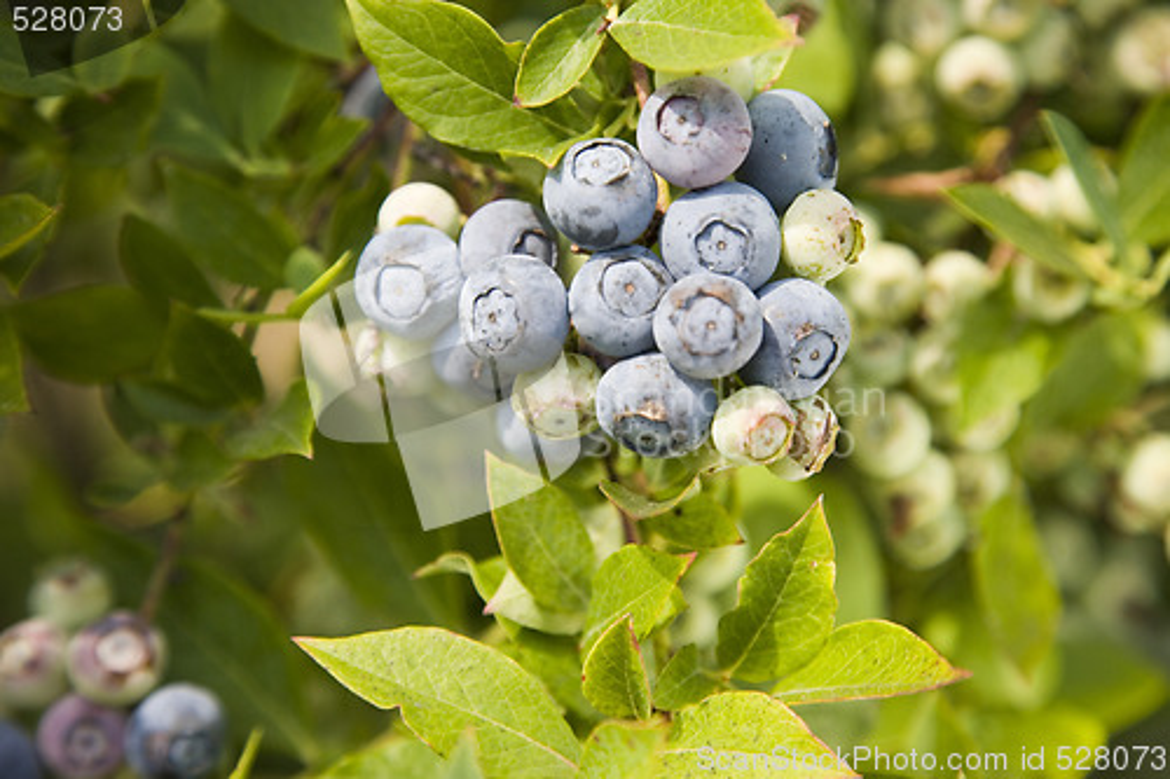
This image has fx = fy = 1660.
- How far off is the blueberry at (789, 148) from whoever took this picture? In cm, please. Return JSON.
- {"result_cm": 20.4}
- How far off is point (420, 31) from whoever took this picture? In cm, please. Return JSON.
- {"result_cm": 21.3}
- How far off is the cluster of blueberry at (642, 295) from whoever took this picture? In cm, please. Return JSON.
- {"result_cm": 19.8}
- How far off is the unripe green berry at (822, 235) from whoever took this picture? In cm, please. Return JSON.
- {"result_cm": 19.9}
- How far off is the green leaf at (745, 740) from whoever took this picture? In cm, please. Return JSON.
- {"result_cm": 19.7}
